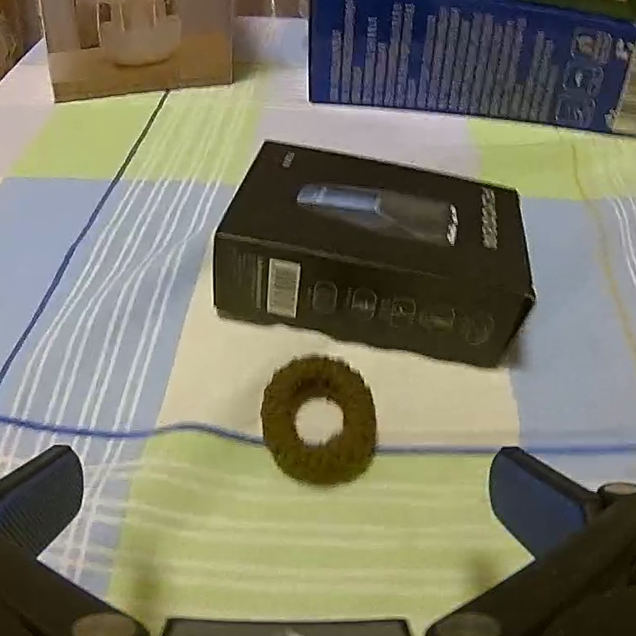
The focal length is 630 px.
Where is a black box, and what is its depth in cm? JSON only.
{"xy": [357, 249], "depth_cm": 24.1}
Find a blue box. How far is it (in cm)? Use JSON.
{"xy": [385, 46], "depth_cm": 38.6}
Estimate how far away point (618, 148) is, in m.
0.398
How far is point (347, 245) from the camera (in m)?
0.242
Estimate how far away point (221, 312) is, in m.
0.276
